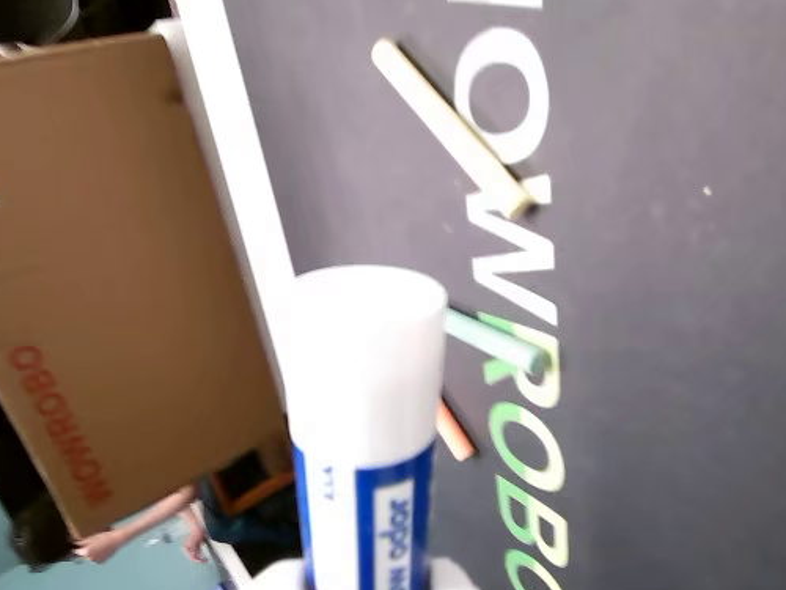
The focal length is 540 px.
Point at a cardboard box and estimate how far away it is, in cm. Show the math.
Location: (51, 191)
Opposite edges: (7, 59), (151, 500)
Apparent size = sqrt((151 - 7)**2 + (500 - 59)**2) = 464 px
Real size ~ 39.9 cm
Distance = focal length * real size / apparent size = 540 * 39.9 / 464 = 46.4 cm
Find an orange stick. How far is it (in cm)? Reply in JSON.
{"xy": [448, 430], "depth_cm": 25.9}
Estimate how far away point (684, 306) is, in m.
0.147
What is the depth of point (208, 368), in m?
0.548
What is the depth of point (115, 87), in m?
0.436
